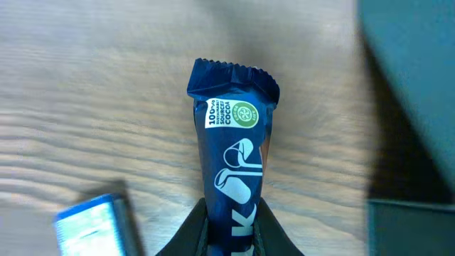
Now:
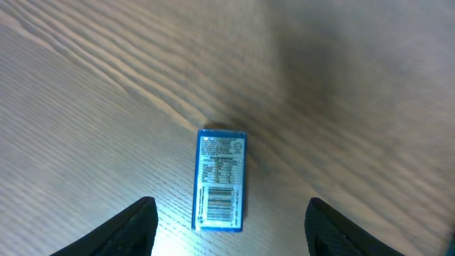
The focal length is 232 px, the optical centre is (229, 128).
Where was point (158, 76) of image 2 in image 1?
[9, 169]
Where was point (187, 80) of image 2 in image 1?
[42, 160]
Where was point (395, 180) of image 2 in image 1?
[291, 168]
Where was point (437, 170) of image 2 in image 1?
[327, 139]
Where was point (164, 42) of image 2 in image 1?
[5, 131]
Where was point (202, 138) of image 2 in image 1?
[59, 221]
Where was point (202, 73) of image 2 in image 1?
[57, 146]
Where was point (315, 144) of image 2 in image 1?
[197, 168]
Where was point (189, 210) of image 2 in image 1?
out of view
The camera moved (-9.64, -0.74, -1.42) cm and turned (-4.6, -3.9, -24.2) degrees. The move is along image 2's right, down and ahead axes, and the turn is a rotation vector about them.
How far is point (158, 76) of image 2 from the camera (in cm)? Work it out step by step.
Match in image 1: (9, 169)
Lens distortion: small
Without the rotation = (9, 169) rotated by (4.6, 3.9, 24.2) degrees = (42, 64)
Disparity in x = 42 − 158 = -116 px
Pixels from centre = 42 − 229 = -187 px
Depth = (focal length × move right − pixels from centre × move ahead) / disparity = (232 × (-9.64) − (-187) × (-1.42)) / (-116) = (-2236.48 − 265.54) / (-116) = -2502.02 / (-116) = 21.6 cm
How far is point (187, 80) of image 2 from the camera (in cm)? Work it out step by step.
Match in image 1: (42, 160)
Lens distortion: small
Without the rotation = (42, 160) rotated by (4.6, 3.9, 24.2) degrees = (72, 68)
Disparity in x = 72 − 187 = -115 px
Pixels from centre = 72 − 229 = -157 px
Depth = (focal length × move right − pixels from centre × move ahead) / disparity = (232 × (-9.64) − (-157) × (-1.42)) / (-115) = (-2236.48 − 222.94) / (-115) = -2459.42 / (-115) = 21.4 cm
